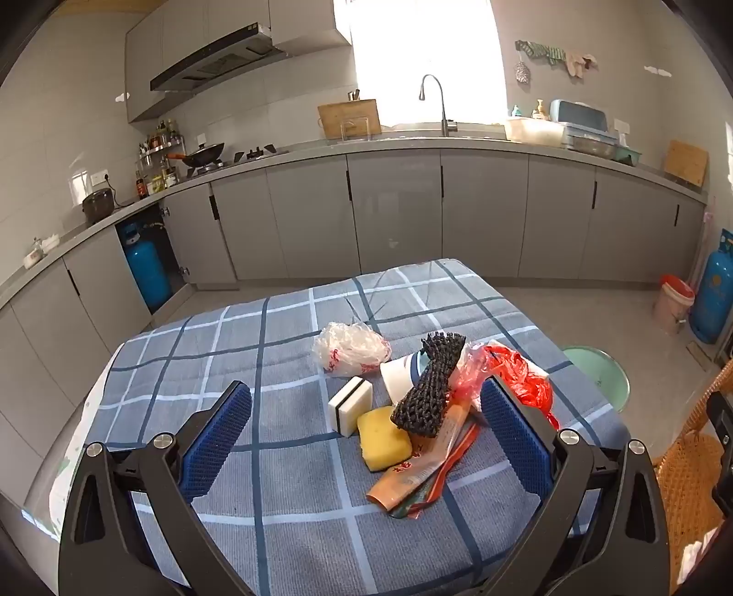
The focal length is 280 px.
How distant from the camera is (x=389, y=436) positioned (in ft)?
0.931

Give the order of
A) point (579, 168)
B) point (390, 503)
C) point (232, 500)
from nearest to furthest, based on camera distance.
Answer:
point (390, 503) → point (232, 500) → point (579, 168)

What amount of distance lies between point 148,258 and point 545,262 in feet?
7.795

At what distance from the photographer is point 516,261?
130.5 cm

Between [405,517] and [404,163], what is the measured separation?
1.256 meters

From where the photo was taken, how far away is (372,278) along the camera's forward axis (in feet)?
2.104

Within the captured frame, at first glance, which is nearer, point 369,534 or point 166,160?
point 369,534

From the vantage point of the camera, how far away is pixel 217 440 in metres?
0.082

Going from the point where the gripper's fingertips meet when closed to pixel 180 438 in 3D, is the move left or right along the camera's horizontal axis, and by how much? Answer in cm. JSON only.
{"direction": "left", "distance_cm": 5.9}

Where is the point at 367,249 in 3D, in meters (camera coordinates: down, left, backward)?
(-0.260, -0.021, -1.429)

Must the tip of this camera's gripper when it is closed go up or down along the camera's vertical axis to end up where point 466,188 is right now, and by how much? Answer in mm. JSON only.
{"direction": "up", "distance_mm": 547}

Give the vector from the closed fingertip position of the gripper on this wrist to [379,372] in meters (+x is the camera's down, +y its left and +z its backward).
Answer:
(0.071, -0.024, -0.282)

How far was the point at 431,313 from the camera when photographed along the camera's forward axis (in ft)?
1.681

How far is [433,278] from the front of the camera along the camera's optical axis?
618 mm

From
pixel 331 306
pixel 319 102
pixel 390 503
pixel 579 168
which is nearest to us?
pixel 390 503

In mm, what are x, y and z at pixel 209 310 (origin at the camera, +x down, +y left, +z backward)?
(60, 969, -1605)

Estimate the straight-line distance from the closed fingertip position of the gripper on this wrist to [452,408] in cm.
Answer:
20.4

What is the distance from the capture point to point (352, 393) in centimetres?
32.0

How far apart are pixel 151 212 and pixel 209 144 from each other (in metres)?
0.709

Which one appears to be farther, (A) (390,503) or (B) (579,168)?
(B) (579,168)

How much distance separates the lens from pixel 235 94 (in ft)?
4.900

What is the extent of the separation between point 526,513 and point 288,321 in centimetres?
50.3

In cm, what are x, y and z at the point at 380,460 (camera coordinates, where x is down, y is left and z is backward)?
(17.0, -1.9, -26.8)

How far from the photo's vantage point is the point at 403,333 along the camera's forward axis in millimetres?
477

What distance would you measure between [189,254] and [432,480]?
6.319 feet
